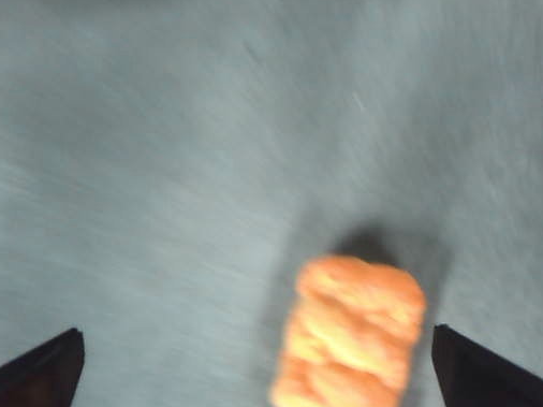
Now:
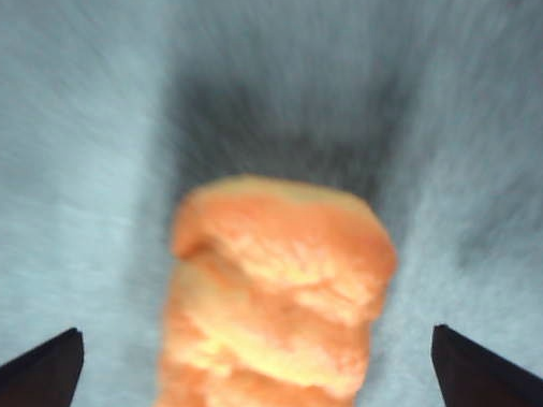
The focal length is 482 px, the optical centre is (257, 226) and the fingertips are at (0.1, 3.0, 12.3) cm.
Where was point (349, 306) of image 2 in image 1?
[396, 325]
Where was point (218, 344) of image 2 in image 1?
[320, 341]
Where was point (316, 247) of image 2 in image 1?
[379, 288]
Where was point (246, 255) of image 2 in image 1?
[340, 289]
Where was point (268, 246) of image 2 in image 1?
[353, 285]
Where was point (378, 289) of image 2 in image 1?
[413, 314]
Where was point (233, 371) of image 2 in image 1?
[327, 359]
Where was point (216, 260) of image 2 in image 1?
[322, 292]
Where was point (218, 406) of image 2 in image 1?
[315, 379]
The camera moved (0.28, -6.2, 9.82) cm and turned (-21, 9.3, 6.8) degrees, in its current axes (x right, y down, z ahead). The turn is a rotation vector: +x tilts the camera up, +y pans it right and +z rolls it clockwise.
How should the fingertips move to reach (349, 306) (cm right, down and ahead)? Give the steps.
Same point in image 1: (396, 325)
Lens distortion: small
Corrected for the turn = (396, 325) rotated by (21, -9.3, -6.8) degrees = (313, 134)
Shift in y = 134 - 306 = -172 px
Pixels from centre = 134 - 226 = -92 px
Depth = (focal length * move down - pixels from centre * move ahead) / shift = (482 * (-6.2) - (-92) * 9.82) / (-172) = (-2988.4 - (-903.44)) / (-172) = -2084.96 / (-172) = 12.1 cm
Right of the camera = (x - centre x) * depth / focal length = (349 - 257) * 12.1 / 482 = 2.3 cm
Down from the camera = (y - centre y) * depth / focal length = (306 - 226) * 12.1 / 482 = 2.0 cm
From the fingertips = (right, down, depth) - fingertips = (2.3, 2.0, 12.1) - (0.1, 3.0, 12.3) = (2.2, -1.0, -0.2) cm
Between the fingers? maybe
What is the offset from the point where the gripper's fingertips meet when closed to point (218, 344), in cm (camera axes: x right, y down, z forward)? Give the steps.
Same point in image 1: (320, 341)
Lens distortion: small
Corrected for the turn = (320, 341) rotated by (21, -9.3, -6.8) degrees = (243, 158)
Shift in y = 158 - 344 = -186 px
Pixels from centre = 158 - 226 = -68 px
Depth = (focal length * move down - pixels from centre * move ahead) / shift = (482 * (-6.2) - (-68) * 9.82) / (-186) = (-2988.4 - (-667.76)) / (-186) = -2320.64 / (-186) = 12.5 cm
Right of the camera = (x - centre x) * depth / focal length = (218 - 257) * 12.5 / 482 = -1.0 cm
Down from the camera = (y - centre y) * depth / focal length = (344 - 226) * 12.5 / 482 = 3.1 cm
From the fingertips = (right, down, depth) - fingertips = (-1.0, 3.1, 12.5) - (0.1, 3.0, 12.3) = (-1.1, 0.1, 0.2) cm
Between the fingers? yes
